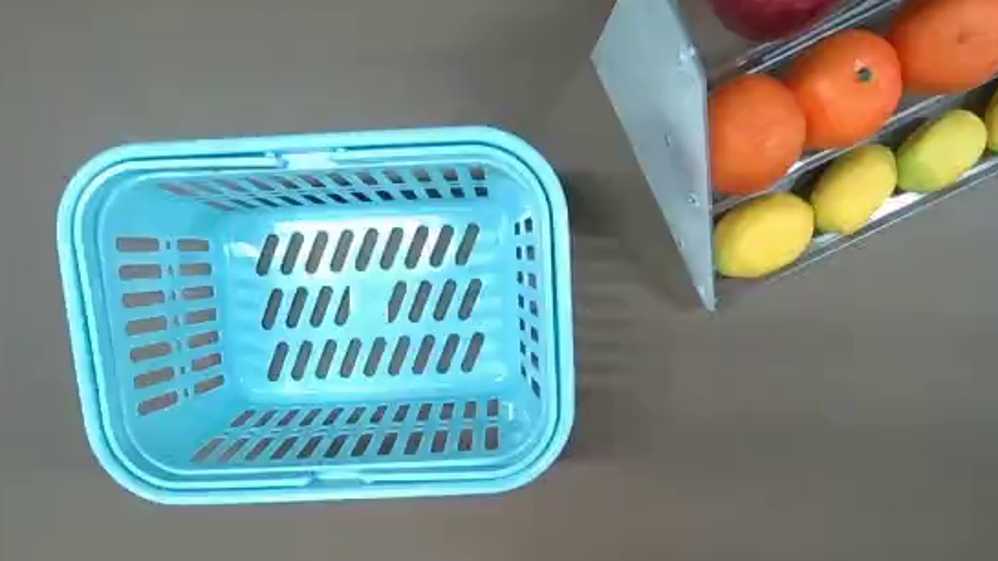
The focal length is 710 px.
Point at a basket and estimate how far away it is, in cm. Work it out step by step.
Location: (537, 294)
Endpoints: (69, 327), (571, 307)
Span in the image = √((571 − 69)² + (327 − 307)²) = 502 px
True span ≈ 32.0 cm
Distance from the camera = focal length × true span / span in the image = 710 × 32.0 / 502 = 45.3 cm
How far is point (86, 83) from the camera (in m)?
0.597
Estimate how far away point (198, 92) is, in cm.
59.8
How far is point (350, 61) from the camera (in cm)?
59.3
